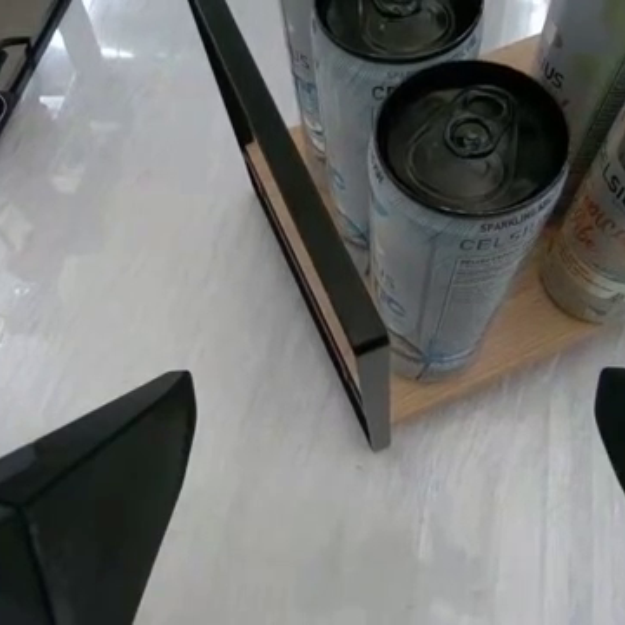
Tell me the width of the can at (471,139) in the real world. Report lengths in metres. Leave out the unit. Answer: 0.051
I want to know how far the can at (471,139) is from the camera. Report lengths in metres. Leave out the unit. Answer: 0.157
